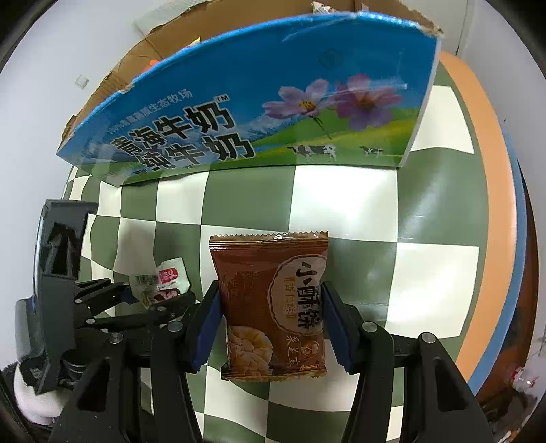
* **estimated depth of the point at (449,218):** 11 centimetres
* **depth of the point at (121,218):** 22 centimetres
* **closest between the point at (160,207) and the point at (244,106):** the point at (244,106)
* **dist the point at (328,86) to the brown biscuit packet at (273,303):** 11 centimetres
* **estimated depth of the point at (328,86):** 8 centimetres
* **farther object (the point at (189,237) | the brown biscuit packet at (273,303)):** the point at (189,237)
